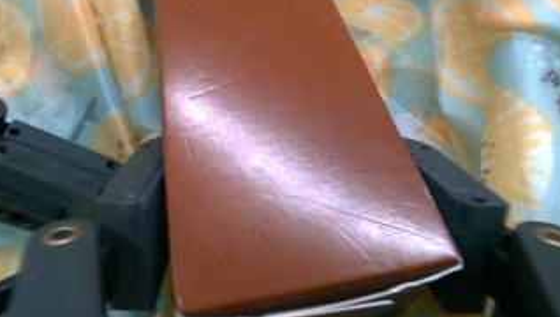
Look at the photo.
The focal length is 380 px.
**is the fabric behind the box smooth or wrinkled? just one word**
wrinkled

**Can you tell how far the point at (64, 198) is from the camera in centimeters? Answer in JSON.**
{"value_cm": 9.9}

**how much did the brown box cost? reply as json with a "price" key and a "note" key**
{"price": null, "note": "can't tell the price from the photo"}

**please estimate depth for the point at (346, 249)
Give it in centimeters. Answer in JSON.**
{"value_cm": 6.9}

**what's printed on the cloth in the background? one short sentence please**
it has a print of orange citrus slices on a pale blue background.

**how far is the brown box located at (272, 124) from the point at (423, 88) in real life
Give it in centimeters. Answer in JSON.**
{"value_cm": 9.2}

